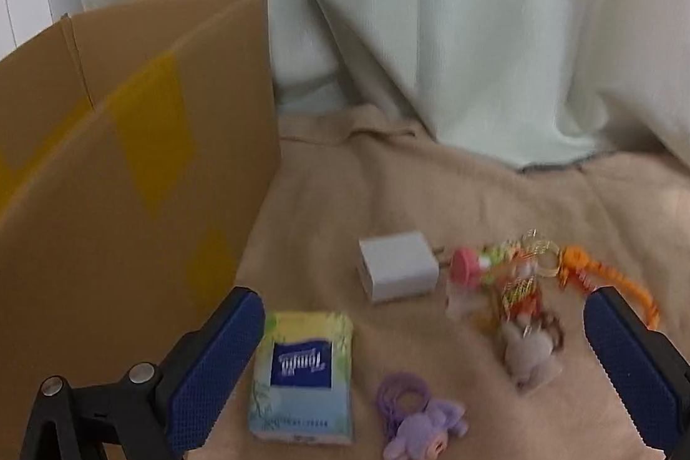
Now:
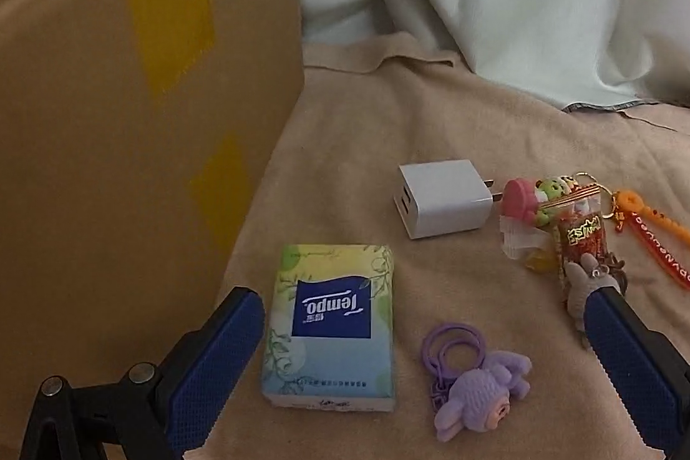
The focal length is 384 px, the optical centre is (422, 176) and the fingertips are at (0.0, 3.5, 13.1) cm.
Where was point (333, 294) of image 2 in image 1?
[302, 352]
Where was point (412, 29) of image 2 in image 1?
[376, 100]
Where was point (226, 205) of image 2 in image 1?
[214, 277]
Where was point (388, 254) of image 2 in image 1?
[346, 321]
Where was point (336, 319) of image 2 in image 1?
[304, 374]
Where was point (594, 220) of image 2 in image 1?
[530, 283]
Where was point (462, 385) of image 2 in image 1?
[406, 425]
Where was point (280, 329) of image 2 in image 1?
[261, 379]
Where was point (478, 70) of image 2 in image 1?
[439, 136]
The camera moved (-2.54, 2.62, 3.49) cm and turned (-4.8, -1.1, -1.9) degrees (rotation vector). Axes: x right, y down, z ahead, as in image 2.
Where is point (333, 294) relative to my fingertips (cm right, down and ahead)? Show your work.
Same point in image 1: (302, 352)
Lens distortion: too large to triangulate
Estimated depth ≈ 15.5 cm
Right of the camera ≈ -3.8 cm
Down from the camera ≈ 5.0 cm
Offset = (right, down, depth) − fingertips = (-3.8, 5.0, 15.5) − (0.0, 3.5, 13.1) = (-3.8, 1.5, 2.4) cm
Would closing now pinch that exact spot? no
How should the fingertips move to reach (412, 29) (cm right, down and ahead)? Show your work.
Same point in image 1: (376, 100)
Lens distortion: too large to triangulate
Estimated depth ≈ 33.0 cm
Right of the camera ≈ -1.0 cm
Down from the camera ≈ -13.3 cm
Offset = (right, down, depth) − fingertips = (-1.0, -13.3, 33.0) − (0.0, 3.5, 13.1) = (-1.0, -16.8, 19.9) cm
Would closing now pinch that exact spot? no
